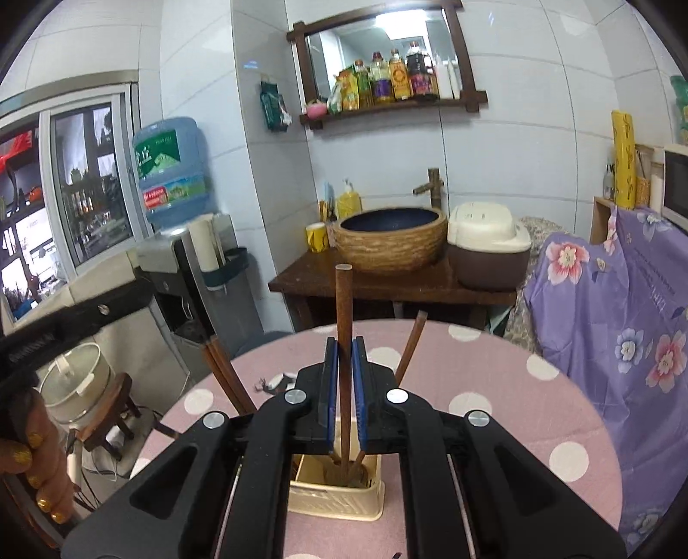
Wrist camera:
Q1. Give the depth of the cream slotted utensil holder @ (339, 503) relative to the camera. (Unit: m)
A1. 0.18 meters.

Q2. i need the depth for the spot at pixel (290, 423)
(Unit: m)
A2. 0.07 meters.

Q3. Compute the depth of the upright brown chopstick @ (343, 301) in camera coordinates. (Unit: m)
A3. 0.11 meters.

Q4. What's the z-distance of the spot at pixel (431, 79) from the camera (m)?
A4. 0.70 meters.

